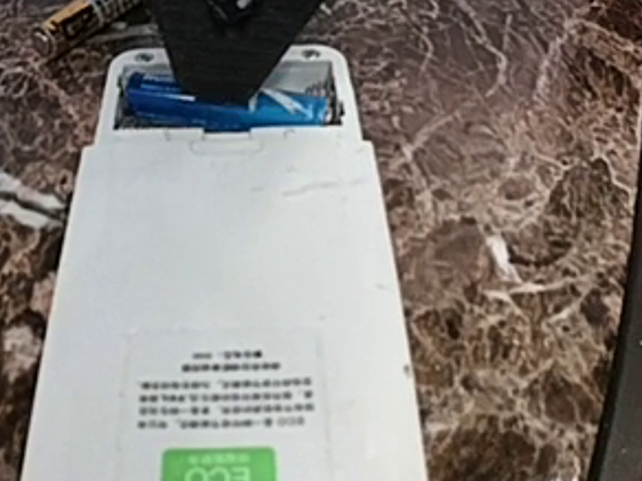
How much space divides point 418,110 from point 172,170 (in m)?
0.07

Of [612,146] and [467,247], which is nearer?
[467,247]

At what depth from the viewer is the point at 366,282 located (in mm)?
117

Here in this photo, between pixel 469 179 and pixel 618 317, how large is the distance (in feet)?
0.14

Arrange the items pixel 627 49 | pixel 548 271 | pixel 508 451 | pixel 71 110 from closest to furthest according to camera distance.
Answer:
1. pixel 508 451
2. pixel 548 271
3. pixel 71 110
4. pixel 627 49

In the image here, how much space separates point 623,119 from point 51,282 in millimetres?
136

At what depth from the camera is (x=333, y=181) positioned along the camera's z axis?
131mm

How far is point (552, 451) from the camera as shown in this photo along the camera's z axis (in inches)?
4.70

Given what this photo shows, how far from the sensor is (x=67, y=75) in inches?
6.81

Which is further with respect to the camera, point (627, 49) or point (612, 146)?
point (627, 49)

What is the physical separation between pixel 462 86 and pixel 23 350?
11.6cm

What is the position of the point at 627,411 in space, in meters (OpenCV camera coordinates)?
(0.055, 0.030, 0.125)

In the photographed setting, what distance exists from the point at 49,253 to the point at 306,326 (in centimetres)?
5.8

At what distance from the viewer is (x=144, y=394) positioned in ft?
0.33

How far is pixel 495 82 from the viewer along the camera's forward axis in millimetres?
180

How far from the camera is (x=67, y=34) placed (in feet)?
0.57

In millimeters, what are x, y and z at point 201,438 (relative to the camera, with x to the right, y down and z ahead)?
(-15, 27, 98)

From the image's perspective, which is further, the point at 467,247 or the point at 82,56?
the point at 82,56

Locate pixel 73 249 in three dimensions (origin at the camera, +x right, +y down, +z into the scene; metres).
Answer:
(-0.040, 0.002, 0.118)

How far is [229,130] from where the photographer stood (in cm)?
14.7

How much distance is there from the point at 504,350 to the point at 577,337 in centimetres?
1.5

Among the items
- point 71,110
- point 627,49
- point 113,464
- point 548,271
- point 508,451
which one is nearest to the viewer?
point 113,464

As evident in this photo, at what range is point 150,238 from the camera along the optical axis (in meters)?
0.12
